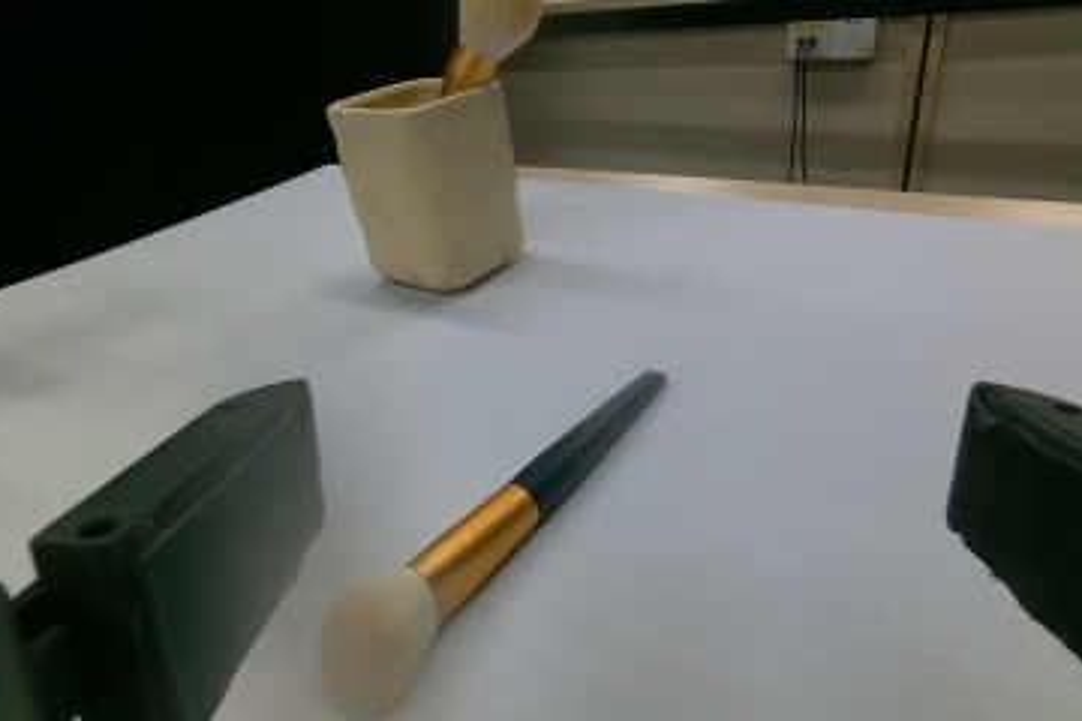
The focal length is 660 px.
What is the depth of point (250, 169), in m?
1.031
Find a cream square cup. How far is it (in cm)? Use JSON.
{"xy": [428, 184], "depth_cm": 35.1}
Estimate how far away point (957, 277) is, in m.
0.337
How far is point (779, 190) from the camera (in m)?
0.535
